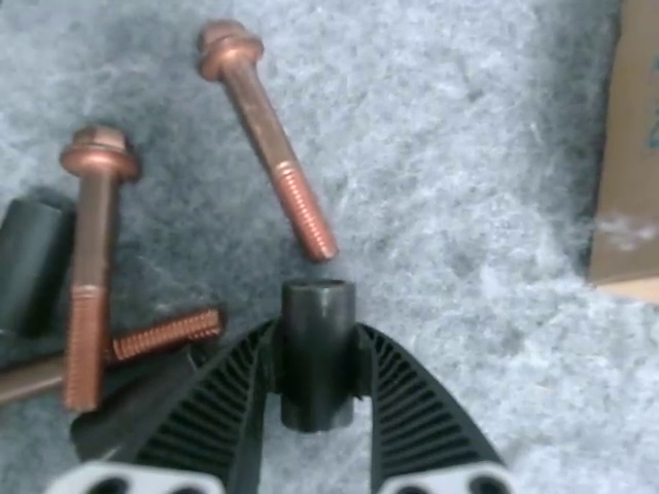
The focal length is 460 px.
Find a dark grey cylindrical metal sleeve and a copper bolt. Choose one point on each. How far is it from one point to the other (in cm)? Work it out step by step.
Dark grey cylindrical metal sleeve: pixel (316, 326), depth ≈ 11.0 cm
Copper bolt: pixel (232, 50), depth ≈ 13.3 cm
Gap across the image ≈ 7.9 cm
Depth gap = 13.3 − 11.0 = 2.3 cm
Straight-line distance = √(gap across the image² + depth gap²) = √(7.9² + 2.3²) = 8.2 cm
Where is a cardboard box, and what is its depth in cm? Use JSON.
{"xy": [625, 239], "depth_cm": 12.4}
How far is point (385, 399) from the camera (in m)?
0.094
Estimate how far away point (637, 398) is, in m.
0.134
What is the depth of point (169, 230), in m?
0.135
